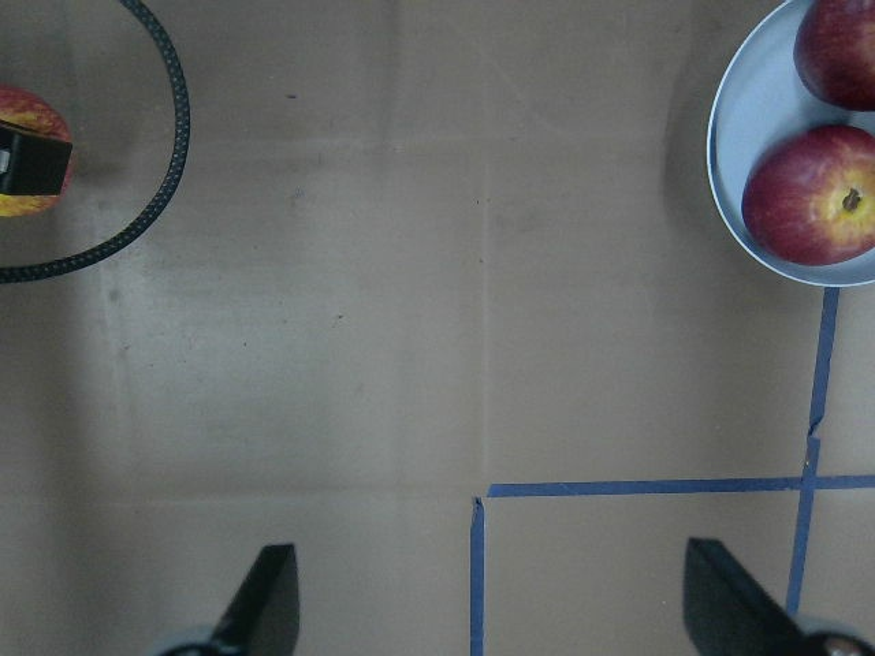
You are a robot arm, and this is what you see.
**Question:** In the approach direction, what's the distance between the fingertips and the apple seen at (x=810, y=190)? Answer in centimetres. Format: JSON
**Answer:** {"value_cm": 19}

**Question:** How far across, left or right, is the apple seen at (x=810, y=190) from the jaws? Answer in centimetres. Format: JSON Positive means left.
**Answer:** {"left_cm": -19}

